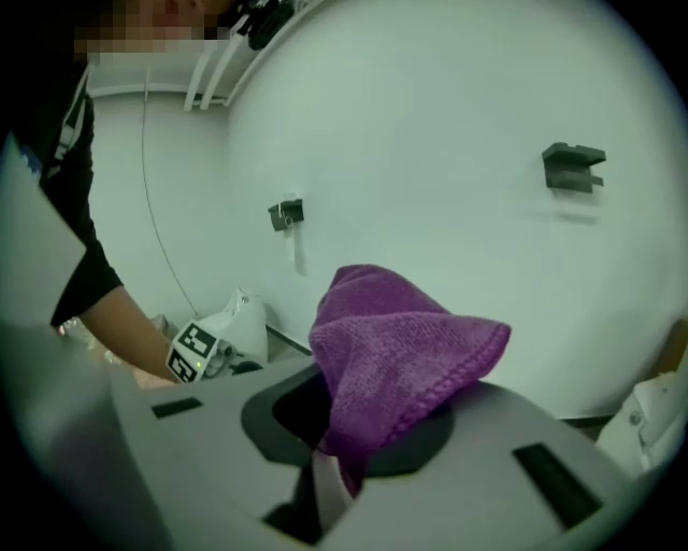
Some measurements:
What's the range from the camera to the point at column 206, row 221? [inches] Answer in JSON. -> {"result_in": 48.1}
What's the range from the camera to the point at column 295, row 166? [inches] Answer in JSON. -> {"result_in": 28.9}
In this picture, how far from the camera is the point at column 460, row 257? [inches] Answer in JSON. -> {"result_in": 17.3}
